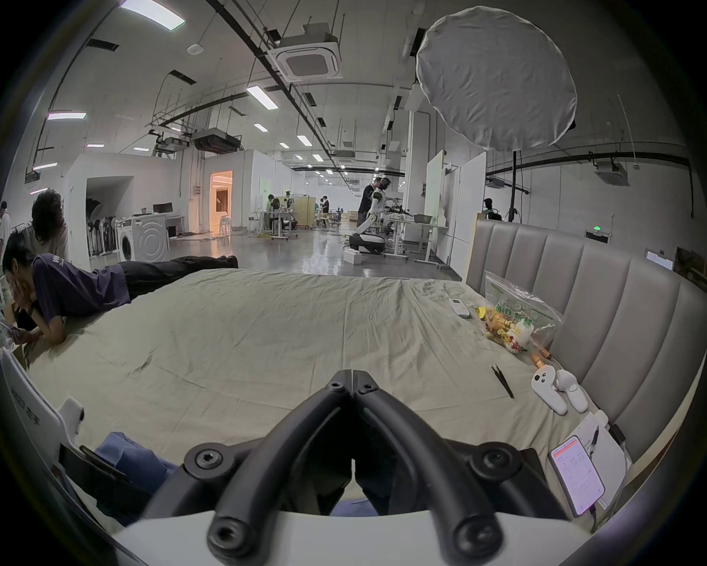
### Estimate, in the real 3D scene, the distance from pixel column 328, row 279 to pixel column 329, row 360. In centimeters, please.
Around 54.8 centimetres.

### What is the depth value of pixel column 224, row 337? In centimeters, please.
Pixel column 224, row 337 sits about 45.8 centimetres away.

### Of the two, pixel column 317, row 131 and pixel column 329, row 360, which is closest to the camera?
The closer one is pixel column 329, row 360.

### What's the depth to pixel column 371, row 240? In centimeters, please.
Around 398.3 centimetres.

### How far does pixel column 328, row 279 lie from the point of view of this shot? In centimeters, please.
It's about 94.9 centimetres away.

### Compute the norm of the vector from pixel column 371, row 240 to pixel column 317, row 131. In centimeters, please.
About 549.9 centimetres.

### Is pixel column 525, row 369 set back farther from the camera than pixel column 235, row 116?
Nope.

